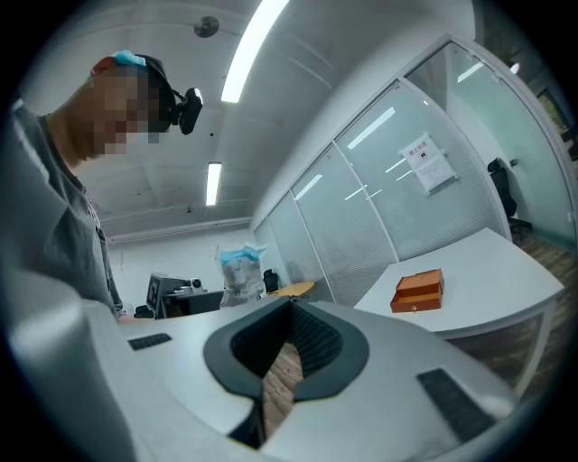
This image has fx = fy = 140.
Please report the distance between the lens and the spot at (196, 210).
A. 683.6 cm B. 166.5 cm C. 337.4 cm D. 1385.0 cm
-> C
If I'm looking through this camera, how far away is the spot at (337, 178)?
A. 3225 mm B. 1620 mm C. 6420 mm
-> B
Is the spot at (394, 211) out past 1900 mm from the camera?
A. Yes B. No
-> B
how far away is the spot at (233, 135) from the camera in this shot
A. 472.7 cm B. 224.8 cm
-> B
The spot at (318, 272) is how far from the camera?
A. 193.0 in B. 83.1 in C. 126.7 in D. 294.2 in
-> B
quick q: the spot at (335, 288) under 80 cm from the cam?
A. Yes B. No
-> B
